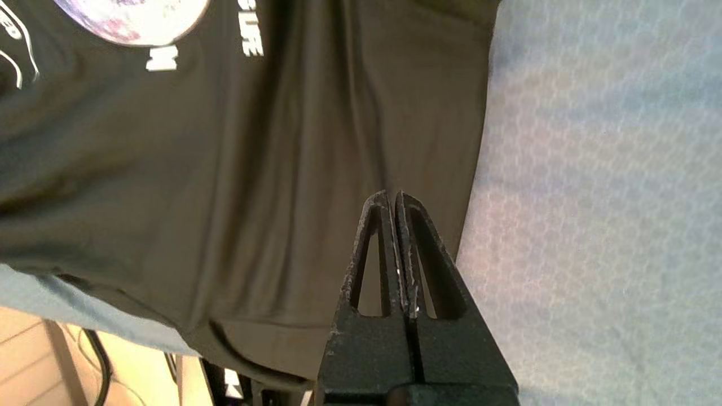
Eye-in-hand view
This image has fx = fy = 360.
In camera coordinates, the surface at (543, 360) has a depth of 20 cm.
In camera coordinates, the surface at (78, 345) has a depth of 124 cm.
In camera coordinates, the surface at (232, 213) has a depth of 20 cm.
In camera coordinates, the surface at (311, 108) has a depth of 17 cm.
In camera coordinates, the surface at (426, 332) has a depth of 8 cm.
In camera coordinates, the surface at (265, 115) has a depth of 18 cm.
